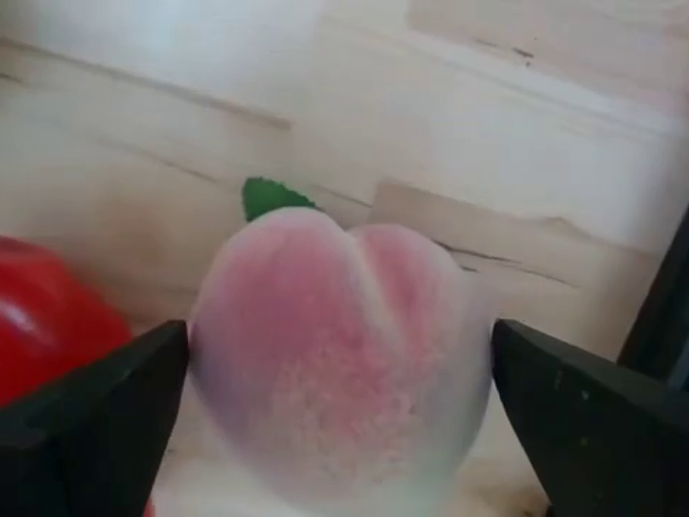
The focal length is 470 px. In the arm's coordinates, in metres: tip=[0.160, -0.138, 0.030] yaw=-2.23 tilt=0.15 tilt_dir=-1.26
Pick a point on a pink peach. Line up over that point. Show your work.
Pink peach: at (335, 345)
Spot straight below the gripper: (338, 339)
Error right in the image ≈ -0.002 m
Error up in the image ≈ 0.002 m
Image right, in the arm's axes = (cos(yaw), sin(yaw)) = (cos(-2.23), sin(-2.23)) = (-0.612, -0.790)
Image up, in the arm's axes = (-sin(yaw), cos(yaw)) = (0.790, -0.612)
Move = error right × image right + error up × image up = -0.002 × (-0.612, -0.790) + 0.002 × (0.790, -0.612) = (0.003, 0.000) m
New position = tip + move = (0.160, -0.138) + (0.003, 0.000) = (0.163, -0.138) m
Distance to move = √(0.003² + 0.000²) = 0.003 m
Already lined up (within 0.02 m)? 0.003 < 0.02, so yes
